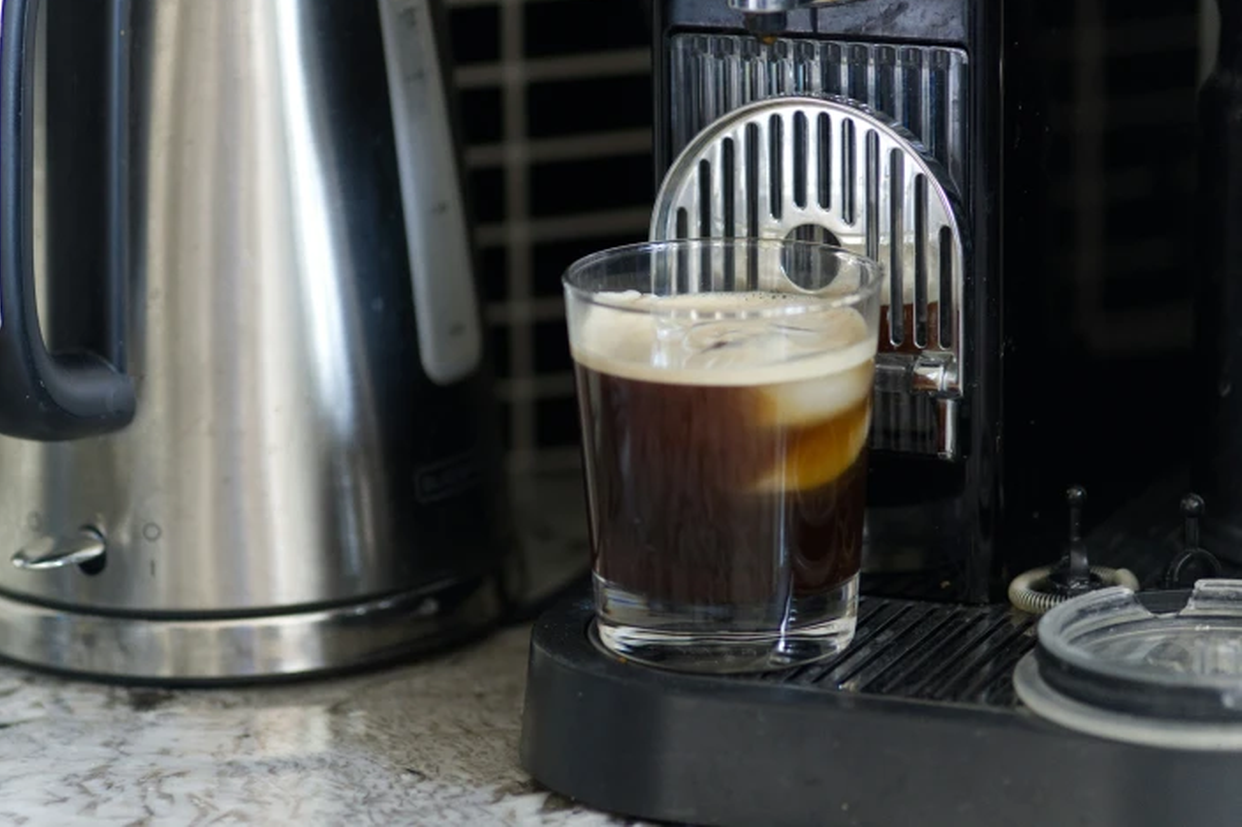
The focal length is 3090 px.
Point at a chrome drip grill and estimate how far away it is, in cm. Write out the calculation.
Position in the image: (852, 212)
Opposite edges: (739, 110), (961, 389)
Span in the image = sqrt((961 - 739)^2 + (389 - 110)^2) = 357 px
Physical span: about 9.6 cm
Distance from the camera = focal length * physical span / span in the image = 3090 * 9.6 / 357 = 83.1 cm
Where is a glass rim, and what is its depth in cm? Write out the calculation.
Position in the image: (730, 241)
Opposite edges: (567, 269), (878, 276)
Span in the image = sqrt((878 - 567)^2 + (276 - 269)^2) = 311 px
Physical span: about 8.0 cm
Distance from the camera = focal length * physical span / span in the image = 3090 * 8.0 / 311 = 79.5 cm
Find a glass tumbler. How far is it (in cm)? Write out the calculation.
Position in the image: (723, 447)
Opposite edges: (723, 239), (727, 670)
Span in the image = sqrt((727 - 723)^2 + (670 - 239)^2) = 431 px
Physical span: about 11.1 cm
Distance from the camera = focal length * physical span / span in the image = 3090 * 11.1 / 431 = 79.6 cm
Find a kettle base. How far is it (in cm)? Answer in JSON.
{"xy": [230, 633], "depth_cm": 89.6}
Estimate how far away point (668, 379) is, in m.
0.781
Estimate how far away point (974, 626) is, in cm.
83.1
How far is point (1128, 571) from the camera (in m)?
0.854
